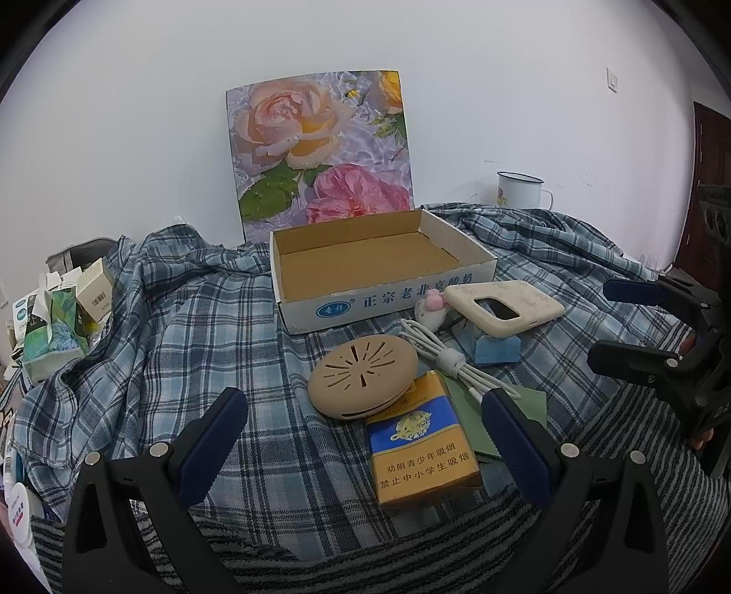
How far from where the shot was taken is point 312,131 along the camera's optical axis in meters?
0.38

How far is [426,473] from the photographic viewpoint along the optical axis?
0.385ft

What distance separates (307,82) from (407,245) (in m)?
0.32

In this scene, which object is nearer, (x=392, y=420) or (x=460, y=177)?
(x=392, y=420)

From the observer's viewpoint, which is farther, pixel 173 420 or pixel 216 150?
pixel 216 150

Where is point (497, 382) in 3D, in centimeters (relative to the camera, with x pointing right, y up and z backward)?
(9.6, -5.4, -18.4)

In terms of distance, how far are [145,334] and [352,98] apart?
0.45m

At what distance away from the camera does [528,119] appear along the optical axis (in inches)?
19.72

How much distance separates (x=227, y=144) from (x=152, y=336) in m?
0.33

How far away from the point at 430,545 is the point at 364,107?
0.53 metres

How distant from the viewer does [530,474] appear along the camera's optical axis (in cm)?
5.9

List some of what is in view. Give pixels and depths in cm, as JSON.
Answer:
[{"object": "floral board", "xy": [320, 146], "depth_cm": 39.2}, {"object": "beige silicone case", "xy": [363, 375], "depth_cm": 18.1}, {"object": "cigarette pack", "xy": [423, 450], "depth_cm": 13.0}, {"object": "empty cardboard box", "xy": [379, 265], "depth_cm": 35.5}]

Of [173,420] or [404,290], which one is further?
[404,290]

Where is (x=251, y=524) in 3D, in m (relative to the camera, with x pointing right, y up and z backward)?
(-0.068, -0.129, -0.121)

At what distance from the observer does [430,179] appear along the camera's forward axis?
1.735 ft

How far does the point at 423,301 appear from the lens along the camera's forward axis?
9.99 inches

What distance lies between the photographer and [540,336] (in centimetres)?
23.1

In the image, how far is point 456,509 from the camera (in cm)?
12.6
